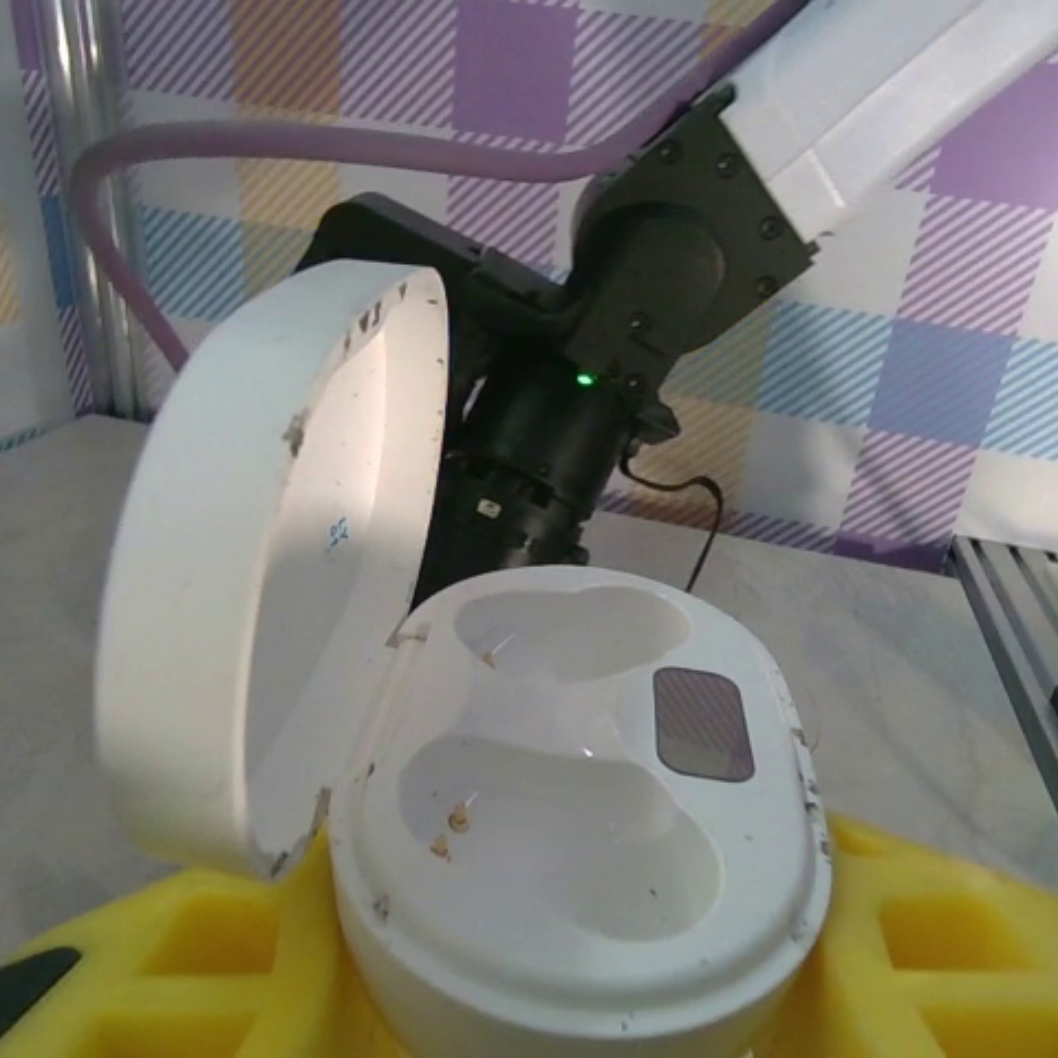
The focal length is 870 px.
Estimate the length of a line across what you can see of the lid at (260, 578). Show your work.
Real size ≈ 5.5 cm
Opposite edges: (189, 863), (340, 260)
Size in pixels = √((340 − 189)² + (863 − 260)²) = 622 px
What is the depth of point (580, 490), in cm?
29.3
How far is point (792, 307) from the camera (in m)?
0.653
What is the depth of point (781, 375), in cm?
67.6
